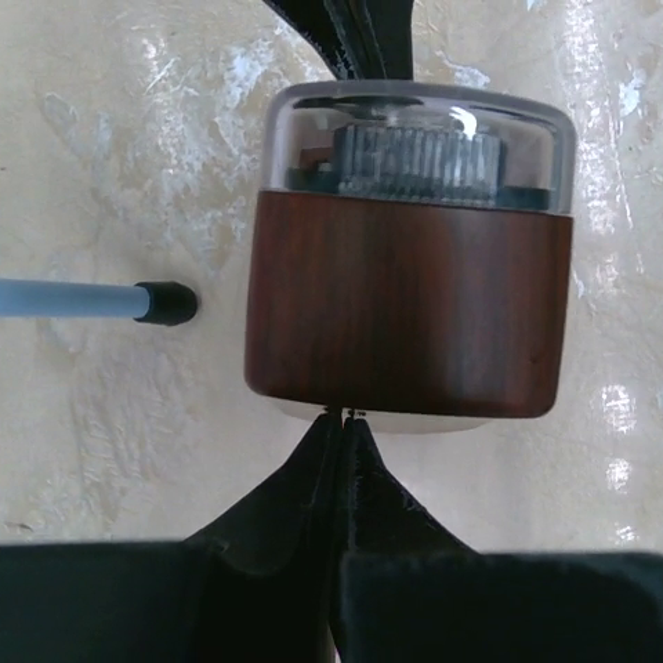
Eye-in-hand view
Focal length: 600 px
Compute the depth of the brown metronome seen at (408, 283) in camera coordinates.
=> 2.9 inches
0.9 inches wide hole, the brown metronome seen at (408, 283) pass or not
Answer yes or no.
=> No
